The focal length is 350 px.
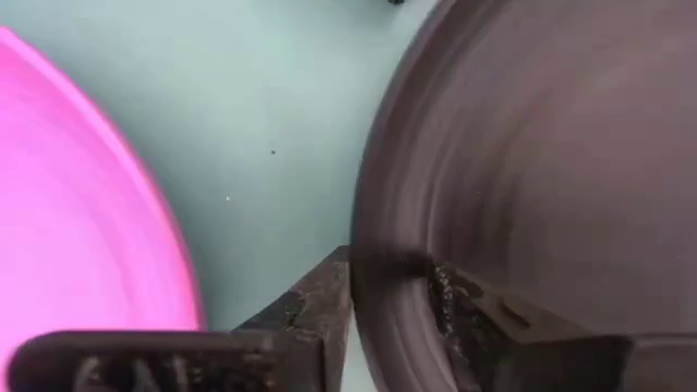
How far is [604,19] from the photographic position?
9.1 centimetres

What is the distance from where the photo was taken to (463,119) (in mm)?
95

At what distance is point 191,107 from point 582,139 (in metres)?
0.110

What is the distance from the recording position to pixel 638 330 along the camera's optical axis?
0.102 m

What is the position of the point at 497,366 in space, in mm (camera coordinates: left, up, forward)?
(-26, -30, 62)

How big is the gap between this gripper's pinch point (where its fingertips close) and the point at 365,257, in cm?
1.3

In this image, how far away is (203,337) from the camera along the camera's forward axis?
3.5 cm

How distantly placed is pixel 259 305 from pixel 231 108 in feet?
0.192

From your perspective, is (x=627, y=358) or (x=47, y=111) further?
(x=47, y=111)

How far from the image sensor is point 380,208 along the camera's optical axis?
0.097 metres

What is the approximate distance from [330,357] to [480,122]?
0.070m

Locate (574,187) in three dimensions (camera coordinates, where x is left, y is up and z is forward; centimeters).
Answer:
(-6.3, 0.3, 9.8)

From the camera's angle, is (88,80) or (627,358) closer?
(627,358)

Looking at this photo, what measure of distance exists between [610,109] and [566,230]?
3.5 centimetres

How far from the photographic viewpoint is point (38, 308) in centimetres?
10.7

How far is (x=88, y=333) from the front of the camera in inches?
1.41

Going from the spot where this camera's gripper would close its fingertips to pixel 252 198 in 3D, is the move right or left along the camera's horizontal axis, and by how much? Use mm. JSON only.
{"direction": "left", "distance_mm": 39}

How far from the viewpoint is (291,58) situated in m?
0.099

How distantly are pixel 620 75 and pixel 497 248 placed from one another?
5.7 centimetres

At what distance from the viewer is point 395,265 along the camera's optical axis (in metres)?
0.098

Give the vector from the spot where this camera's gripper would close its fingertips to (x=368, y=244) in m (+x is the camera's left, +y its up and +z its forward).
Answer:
(0.005, 0.006, -0.012)

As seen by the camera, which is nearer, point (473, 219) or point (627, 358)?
point (627, 358)

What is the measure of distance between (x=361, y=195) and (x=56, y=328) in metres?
0.102

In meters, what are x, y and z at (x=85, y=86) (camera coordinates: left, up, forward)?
(0.076, 0.032, 0.100)

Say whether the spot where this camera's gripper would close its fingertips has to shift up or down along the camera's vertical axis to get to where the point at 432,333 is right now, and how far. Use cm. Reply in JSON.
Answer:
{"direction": "down", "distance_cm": 2.1}
